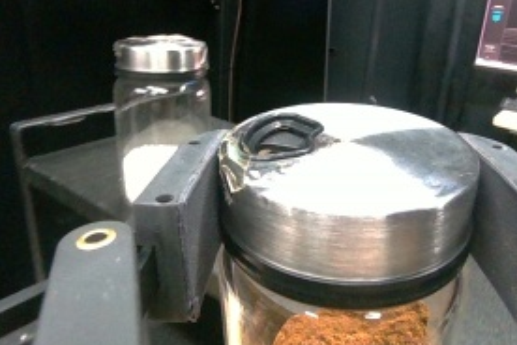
What is the true length of the metal lid near column 163, row 53, not its size in pixels? Round it.
Answer:
Approximately 5 cm.
Estimate the camera's range to the metal lid near column 163, row 53. Round it.
Answer:
Approximately 23 cm.
